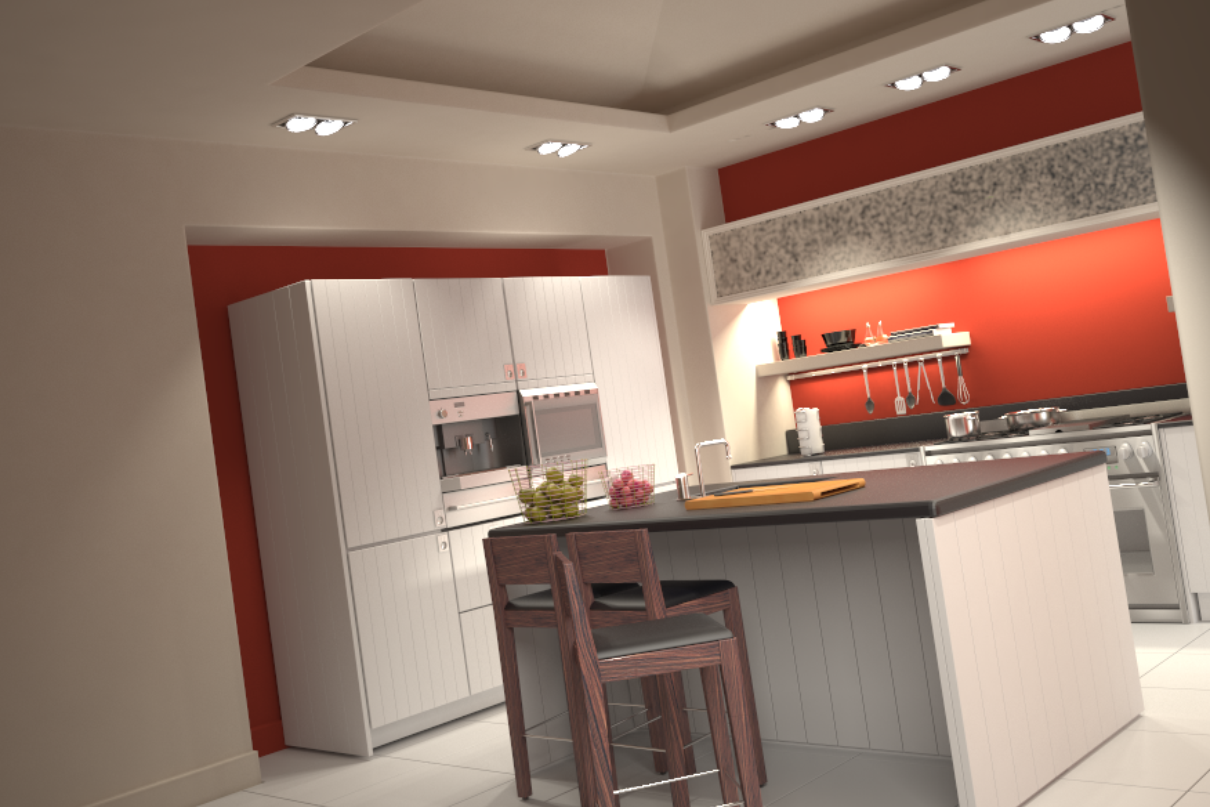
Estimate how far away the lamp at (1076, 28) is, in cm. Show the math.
Edges: (1037, 41), (1113, 17)
Actual size ≈ 39.0 cm
Size in pixels = sqrt((1113 - 1037)^2 + (41 - 17)^2) = 80 px
Focal length ≈ 1220 px
Depth = focal length * actual size / size in pixels = 1220 * 39.0 / 80 = 594.8 cm
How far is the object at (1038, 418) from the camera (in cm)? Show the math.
Edges: (1005, 423), (1067, 411)
Actual size ≈ 36.5 cm
Size in pixels = sqrt((1067 - 1005)^2 + (423 - 411)^2) = 63 px
Depth = focal length * actual size / size in pixels = 1220 * 36.5 / 63 = 706.8 cm
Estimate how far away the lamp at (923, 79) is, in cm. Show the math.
Edges: (892, 88), (957, 67)
Actual size ≈ 36.5 cm
Size in pixels = sqrt((957 - 892)^2 + (88 - 67)^2) = 68 px
Depth = focal length * actual size / size in pixels = 1220 * 36.5 / 68 = 654.9 cm
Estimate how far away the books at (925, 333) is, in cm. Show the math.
Edges: (887, 338), (954, 327)
Actual size ≈ 42.3 cm
Size in pixels = sqrt((954 - 887)^2 + (338 - 327)^2) = 68 px
Depth = focal length * actual size / size in pixels = 1220 * 42.3 / 68 = 758.9 cm
